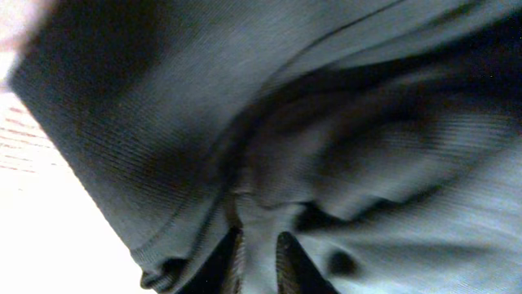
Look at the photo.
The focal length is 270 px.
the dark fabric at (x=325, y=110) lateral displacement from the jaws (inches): 1 right
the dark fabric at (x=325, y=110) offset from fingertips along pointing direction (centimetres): 2
